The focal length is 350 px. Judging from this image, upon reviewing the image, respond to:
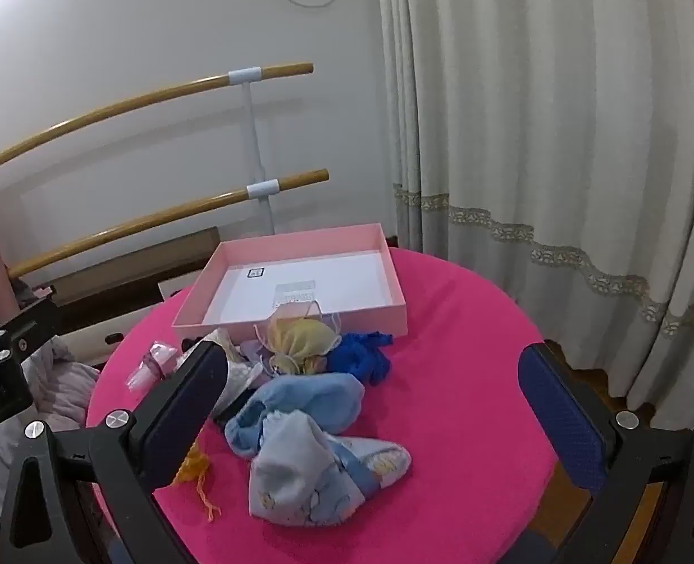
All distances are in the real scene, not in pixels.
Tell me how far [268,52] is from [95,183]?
1027 mm

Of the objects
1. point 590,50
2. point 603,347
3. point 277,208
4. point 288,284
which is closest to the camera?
point 288,284

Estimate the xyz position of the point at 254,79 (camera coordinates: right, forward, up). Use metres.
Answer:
(-0.369, 1.141, 0.762)

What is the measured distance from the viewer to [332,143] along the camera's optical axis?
1.707 m

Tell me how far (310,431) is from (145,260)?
1.471 metres

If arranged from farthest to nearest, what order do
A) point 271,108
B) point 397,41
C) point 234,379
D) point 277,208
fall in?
point 277,208 > point 271,108 > point 397,41 > point 234,379

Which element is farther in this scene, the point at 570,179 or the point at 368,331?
the point at 570,179

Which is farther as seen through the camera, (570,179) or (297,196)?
(297,196)

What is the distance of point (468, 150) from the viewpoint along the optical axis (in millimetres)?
1242

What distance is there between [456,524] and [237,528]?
0.172m

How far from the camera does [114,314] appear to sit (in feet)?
4.179

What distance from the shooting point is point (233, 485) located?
0.859 feet

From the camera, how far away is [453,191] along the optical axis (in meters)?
1.369

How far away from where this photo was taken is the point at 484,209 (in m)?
1.331

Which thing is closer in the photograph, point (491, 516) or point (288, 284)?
point (491, 516)

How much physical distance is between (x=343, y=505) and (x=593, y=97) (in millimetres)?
1101

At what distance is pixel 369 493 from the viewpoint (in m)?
0.234

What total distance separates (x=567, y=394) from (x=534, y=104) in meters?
1.149

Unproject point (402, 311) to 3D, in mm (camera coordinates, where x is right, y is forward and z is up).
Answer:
(62, 384, -33)

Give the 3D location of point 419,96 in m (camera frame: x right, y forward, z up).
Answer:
(0.299, 1.290, 0.773)

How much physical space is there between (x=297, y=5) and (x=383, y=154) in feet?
3.139

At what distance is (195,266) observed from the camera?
133.4 cm

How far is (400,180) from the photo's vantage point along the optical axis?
1.695 metres
